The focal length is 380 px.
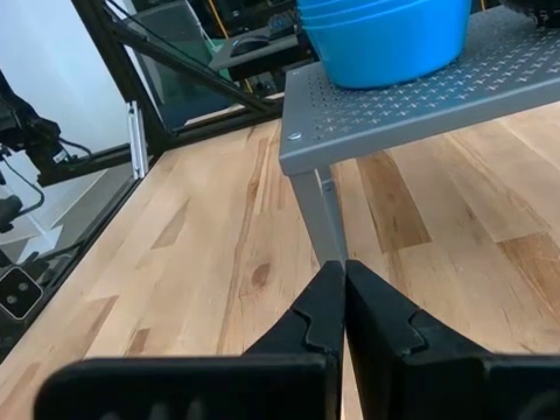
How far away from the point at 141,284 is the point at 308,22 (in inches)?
11.94

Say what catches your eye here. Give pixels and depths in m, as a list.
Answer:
- stand (456, 88): 0.213 m

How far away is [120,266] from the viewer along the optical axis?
0.450 meters

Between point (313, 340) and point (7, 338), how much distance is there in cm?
44.1

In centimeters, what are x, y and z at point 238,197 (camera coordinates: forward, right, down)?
(50.3, -5.3, -1.6)

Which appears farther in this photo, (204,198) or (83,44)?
(83,44)

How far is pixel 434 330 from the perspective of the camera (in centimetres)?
6.3

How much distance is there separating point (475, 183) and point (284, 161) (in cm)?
24.3

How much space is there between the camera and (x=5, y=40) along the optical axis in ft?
7.362

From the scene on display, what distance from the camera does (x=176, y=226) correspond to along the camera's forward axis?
489mm

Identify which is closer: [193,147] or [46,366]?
[46,366]

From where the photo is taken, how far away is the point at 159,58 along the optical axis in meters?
0.691

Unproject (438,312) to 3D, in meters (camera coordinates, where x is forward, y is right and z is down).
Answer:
(0.252, 0.109, 0.070)

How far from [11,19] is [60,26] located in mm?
304

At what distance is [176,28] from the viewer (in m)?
2.931

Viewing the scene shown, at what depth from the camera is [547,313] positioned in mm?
223

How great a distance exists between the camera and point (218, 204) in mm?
504
